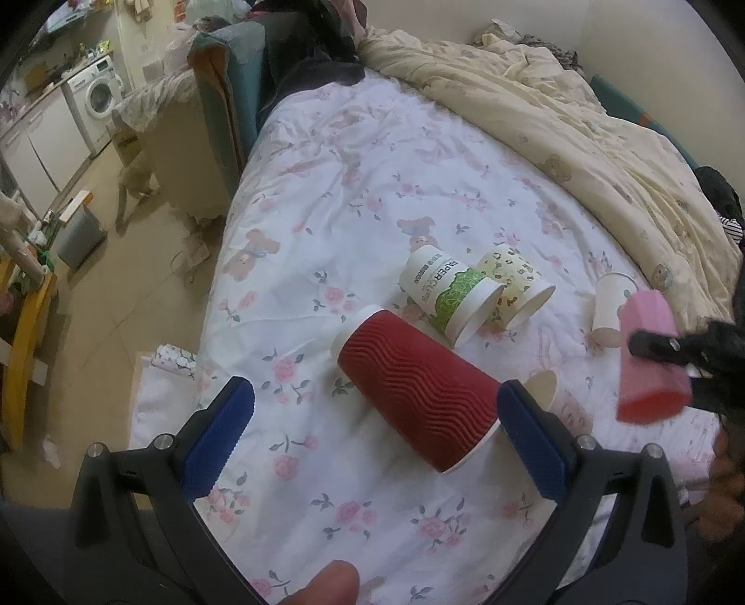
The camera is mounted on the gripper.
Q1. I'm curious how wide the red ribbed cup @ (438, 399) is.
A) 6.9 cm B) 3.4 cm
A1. A

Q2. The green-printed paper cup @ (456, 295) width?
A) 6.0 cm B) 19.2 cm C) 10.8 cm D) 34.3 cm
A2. A

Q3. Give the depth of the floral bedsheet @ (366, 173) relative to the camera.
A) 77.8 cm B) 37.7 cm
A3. B

